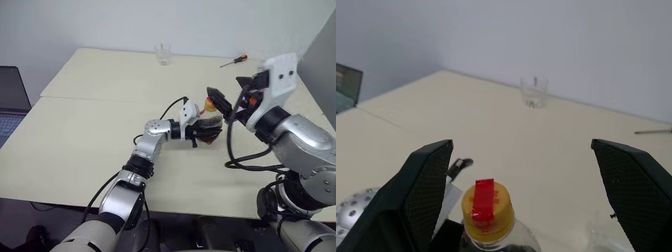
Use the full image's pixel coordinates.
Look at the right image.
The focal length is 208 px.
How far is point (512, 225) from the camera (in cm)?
12.5
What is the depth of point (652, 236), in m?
0.065
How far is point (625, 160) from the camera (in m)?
0.077
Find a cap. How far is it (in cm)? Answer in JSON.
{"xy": [488, 206], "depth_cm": 10.9}
